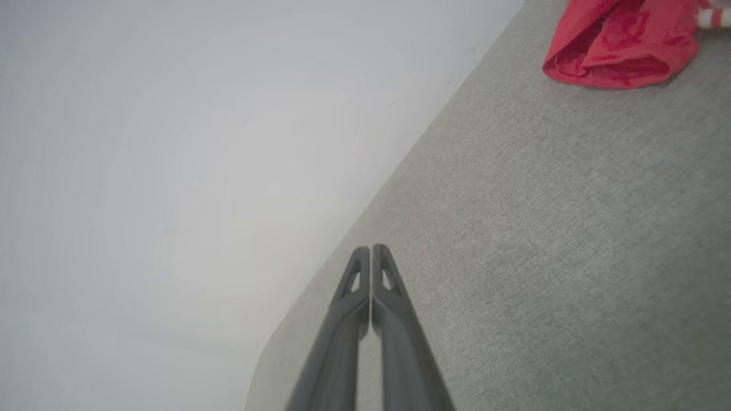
Question: distance camera the spot at pixel (437, 342)
In cm, please. Just the number.
Answer: 19.8

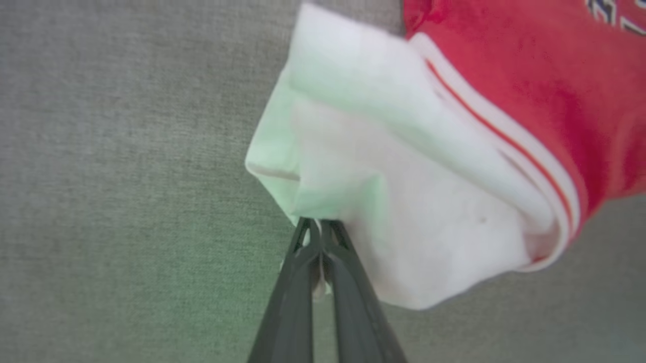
Question: distance camera the spot at pixel (181, 247)
In cm, please. Just the number.
Answer: 9.8

